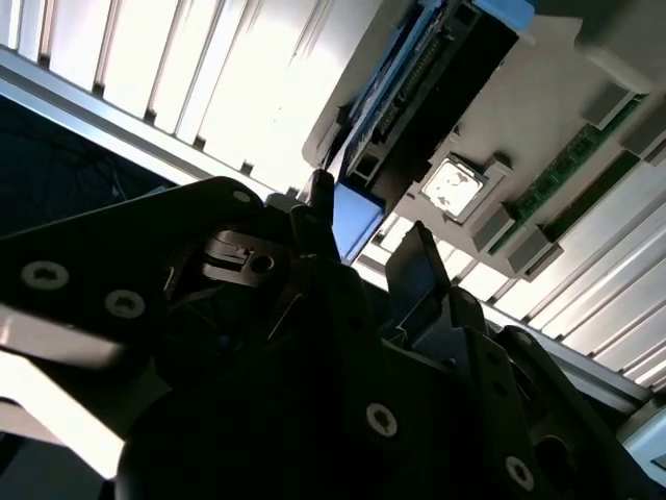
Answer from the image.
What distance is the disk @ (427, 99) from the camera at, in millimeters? 134mm
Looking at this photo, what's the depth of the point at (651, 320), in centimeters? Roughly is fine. 36cm
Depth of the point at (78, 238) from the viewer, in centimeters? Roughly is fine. 7cm
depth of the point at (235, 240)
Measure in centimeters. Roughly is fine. 10cm
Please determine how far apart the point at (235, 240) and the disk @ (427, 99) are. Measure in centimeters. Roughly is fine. 8cm
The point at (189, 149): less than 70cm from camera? Yes
